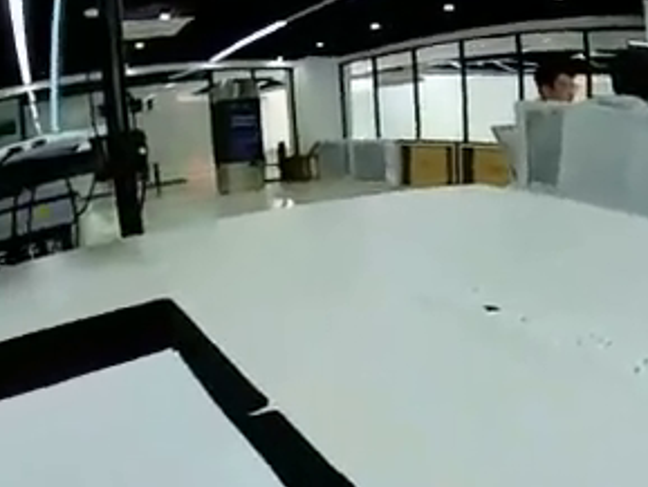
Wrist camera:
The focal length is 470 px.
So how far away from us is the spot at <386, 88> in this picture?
609.3 cm
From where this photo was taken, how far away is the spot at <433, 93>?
597.8 cm
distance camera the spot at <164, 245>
56.2 cm
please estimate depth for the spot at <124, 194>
65.0 cm
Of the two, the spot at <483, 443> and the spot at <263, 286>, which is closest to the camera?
The spot at <483, 443>
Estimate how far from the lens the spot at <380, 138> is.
612.8 cm
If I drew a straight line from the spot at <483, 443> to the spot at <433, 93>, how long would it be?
634.5 cm
